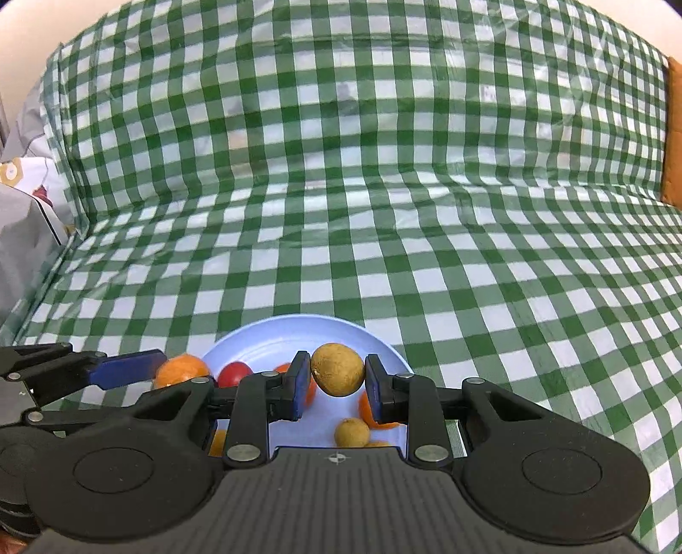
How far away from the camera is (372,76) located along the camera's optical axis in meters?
0.430

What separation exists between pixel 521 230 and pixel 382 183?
0.744 feet

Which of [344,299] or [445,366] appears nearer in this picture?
[445,366]

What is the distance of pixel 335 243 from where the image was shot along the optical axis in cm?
39.4

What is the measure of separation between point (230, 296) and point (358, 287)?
0.467ft

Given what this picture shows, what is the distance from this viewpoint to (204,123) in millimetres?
447

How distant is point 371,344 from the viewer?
0.878 ft

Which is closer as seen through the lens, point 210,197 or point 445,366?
point 445,366

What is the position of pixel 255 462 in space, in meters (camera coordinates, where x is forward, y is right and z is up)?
(0.055, -0.016, -0.035)

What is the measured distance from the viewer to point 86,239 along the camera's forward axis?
0.460 metres

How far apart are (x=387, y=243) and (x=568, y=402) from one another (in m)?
0.276

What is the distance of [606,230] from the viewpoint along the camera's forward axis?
402 mm

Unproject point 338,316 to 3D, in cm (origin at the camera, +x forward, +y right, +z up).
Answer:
(31.3, 0.0, -3.1)

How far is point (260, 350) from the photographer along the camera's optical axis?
0.918 feet

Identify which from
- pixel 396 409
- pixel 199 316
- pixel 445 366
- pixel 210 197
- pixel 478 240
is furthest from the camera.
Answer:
pixel 210 197

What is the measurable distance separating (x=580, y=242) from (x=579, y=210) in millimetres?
104

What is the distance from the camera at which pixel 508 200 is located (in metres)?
0.440

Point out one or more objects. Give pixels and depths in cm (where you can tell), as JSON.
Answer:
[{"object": "red tomato", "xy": [234, 373]}, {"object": "small tan fruit", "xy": [351, 431], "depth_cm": 21.0}, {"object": "round tan-yellow fruit", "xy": [337, 368], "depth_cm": 12.8}]
